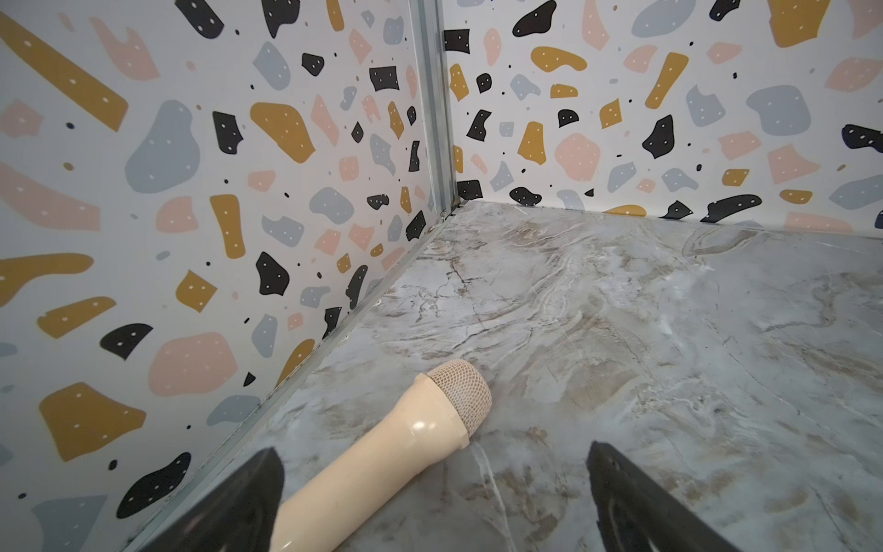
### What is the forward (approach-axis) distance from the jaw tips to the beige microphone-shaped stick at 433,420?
2.4 in.

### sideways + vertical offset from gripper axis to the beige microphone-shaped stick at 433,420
Left: 0.1 in; down: 2.1 in.

